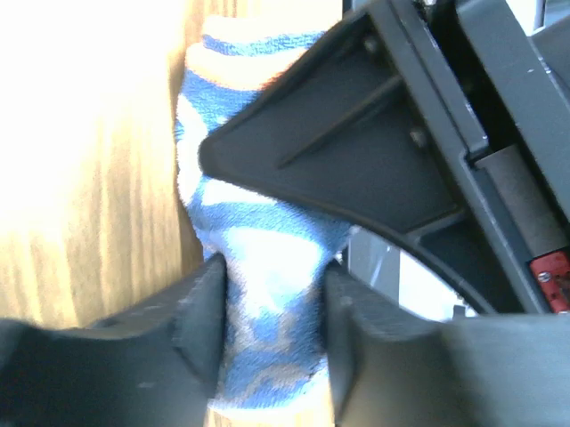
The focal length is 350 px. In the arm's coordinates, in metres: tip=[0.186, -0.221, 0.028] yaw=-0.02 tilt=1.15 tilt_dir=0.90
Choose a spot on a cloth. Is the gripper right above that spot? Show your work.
Cloth: at (278, 245)
Spot straight below the gripper: (273, 256)
Offset right in the picture ≈ -0.019 m
Offset up in the picture ≈ 0.009 m
Picture right, in the arm's axes = (cos(yaw), sin(yaw)) = (cos(-0.02), sin(-0.02)) = (1.000, -0.020)
Picture up, in the arm's axes = (-sin(yaw), cos(yaw)) = (0.020, 1.000)
Move = offset right · picture right + offset up · picture up = -0.019 · (1.000, -0.020) + 0.009 · (0.020, 1.000) = (-0.019, 0.009) m
Target = tip + move = (0.186, -0.221) + (-0.019, 0.009) = (0.167, -0.212) m
Distance to move = √((-0.019)² + 0.009²) = 0.021 m
Lined up (within 0.02 m)? 0.021 ≥ 0.02, so no
